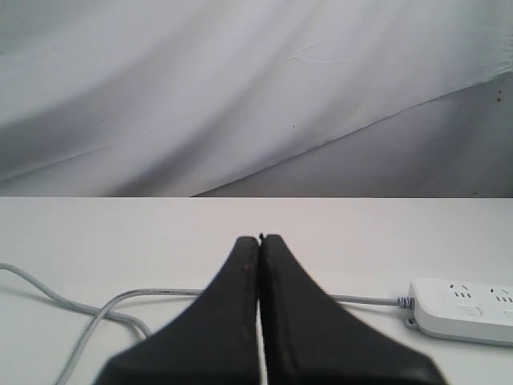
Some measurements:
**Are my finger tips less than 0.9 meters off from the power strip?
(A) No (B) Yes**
B

